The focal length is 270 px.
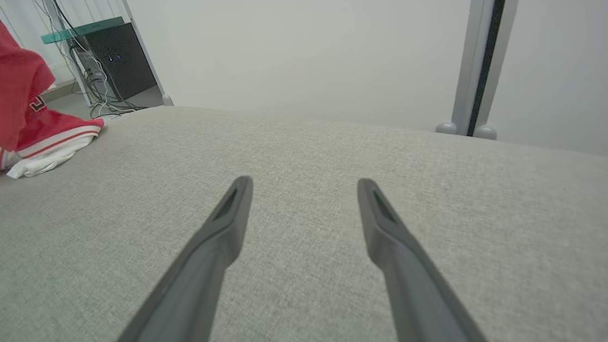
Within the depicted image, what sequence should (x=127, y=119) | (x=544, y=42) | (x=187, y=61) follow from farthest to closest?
(x=187, y=61)
(x=127, y=119)
(x=544, y=42)

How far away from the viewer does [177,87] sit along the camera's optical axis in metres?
0.944

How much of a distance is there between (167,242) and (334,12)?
20.95 inches

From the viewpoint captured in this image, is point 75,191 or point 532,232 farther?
point 75,191

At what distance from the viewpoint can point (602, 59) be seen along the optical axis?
1.223ft

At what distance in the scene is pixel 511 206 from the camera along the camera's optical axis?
0.601ft

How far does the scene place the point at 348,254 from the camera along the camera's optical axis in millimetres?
167

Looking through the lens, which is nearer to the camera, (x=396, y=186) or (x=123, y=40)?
(x=396, y=186)

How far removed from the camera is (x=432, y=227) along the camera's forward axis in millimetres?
176

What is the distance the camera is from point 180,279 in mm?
65

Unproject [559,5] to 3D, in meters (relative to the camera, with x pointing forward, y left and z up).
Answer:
(0.369, -0.381, 0.248)

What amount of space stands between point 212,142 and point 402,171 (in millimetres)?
227

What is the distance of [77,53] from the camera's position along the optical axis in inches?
62.79

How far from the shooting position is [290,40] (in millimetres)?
622

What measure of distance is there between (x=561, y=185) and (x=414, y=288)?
0.217 m

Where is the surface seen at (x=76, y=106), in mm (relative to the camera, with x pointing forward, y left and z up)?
(1817, 1578, 444)

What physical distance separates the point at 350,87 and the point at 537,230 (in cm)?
50.3
